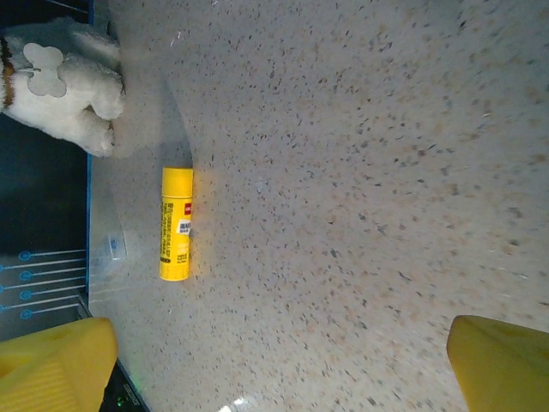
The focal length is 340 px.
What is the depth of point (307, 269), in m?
0.19
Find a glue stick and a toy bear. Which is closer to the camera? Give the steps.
Glue stick: at (176, 178), depth ≈ 27.5 cm
Toy bear: at (62, 87), depth ≈ 37.4 cm
Compare the depths: 27.5 < 37.4
Closer: glue stick
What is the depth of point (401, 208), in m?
0.15
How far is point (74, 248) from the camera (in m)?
0.63
